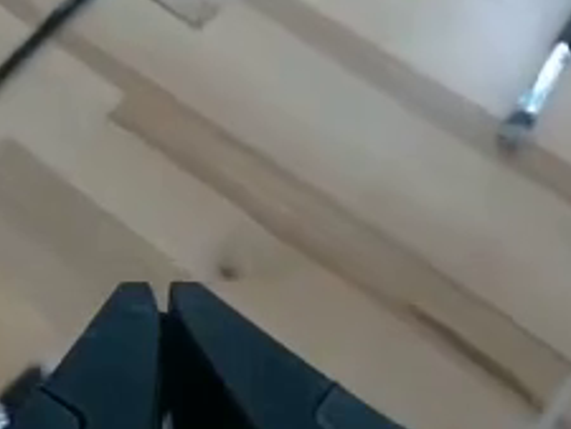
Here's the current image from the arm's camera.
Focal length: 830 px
[request] The surface at <21, 232> and the surface at <397, 321>: distance? Reply in plain English.
[reply] Roughly 0.129 meters.
[request] Which is nearer in depth, the surface at <216, 52> or the surface at <21, 232>? Reply in plain English.
[reply] Pretty sure it's the surface at <21, 232>.
[request] Estimate how far from the lens the surface at <74, 19> is. Reply in plain English.
[reply] About 0.326 meters from the camera.
[request] The surface at <242, 331> or the surface at <267, 120>, farther from camera? Reply in plain English.
[reply] The surface at <267, 120> is more distant.
[request] How far is the surface at <397, 321> from where the picture was taken? Reply in plain English.
[reply] 0.290 meters from the camera.
[request] How far away does the surface at <351, 176> sit from the point where this was shot? Reply in plain English.
[reply] Roughly 0.316 meters from the viewpoint.
[request] how far away is the surface at <267, 120> from the surface at <216, 52>
Reply in plain English.
[reply] My estimate is 0.038 meters.
